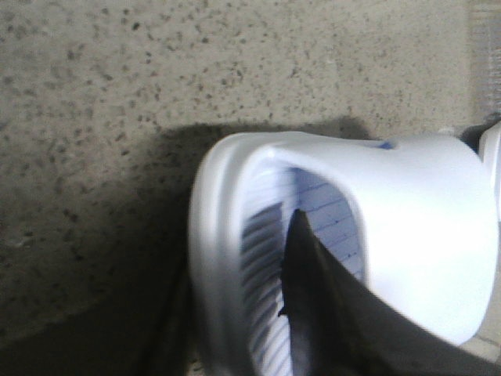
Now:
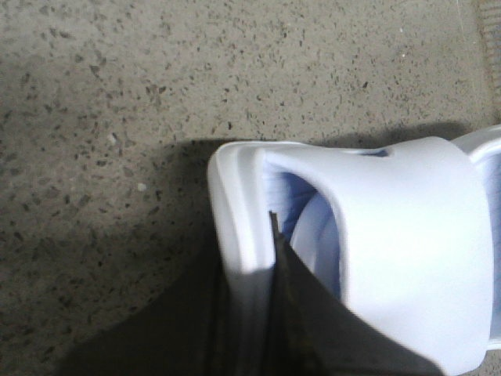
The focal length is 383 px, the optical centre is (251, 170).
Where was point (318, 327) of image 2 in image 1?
on the gripper
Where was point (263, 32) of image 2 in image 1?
[392, 101]
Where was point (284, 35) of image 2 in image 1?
[401, 100]
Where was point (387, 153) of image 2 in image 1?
moved
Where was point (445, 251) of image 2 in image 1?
out of view
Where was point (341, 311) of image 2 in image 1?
on the gripper
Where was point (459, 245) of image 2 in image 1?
out of view
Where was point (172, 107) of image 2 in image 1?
hidden
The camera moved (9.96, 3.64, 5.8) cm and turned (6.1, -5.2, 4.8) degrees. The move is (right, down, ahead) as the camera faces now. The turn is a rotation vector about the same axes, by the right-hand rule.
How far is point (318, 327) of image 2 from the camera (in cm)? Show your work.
Match in image 1: it moves with the camera, so can't triangulate
Depth by eye ~ 7.0 cm
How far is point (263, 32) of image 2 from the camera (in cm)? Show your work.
Match in image 1: (392, 101)
Lens distortion: small
With the camera's turn undone = (392, 101) rotated by (-6.1, 5.2, -4.8) degrees = (426, 127)
Parallax in x = 426 - 263 = 163 px
Pixels from centre = 426 - 251 = 175 px
Depth = (focal length * move right - pixels from centre * move ahead) / parallax = (383 * 9.96 - 175 * 5.8) / 163 = (3814.68 - 1015) / 163 = 2799.68 / 163 = 17.2 cm
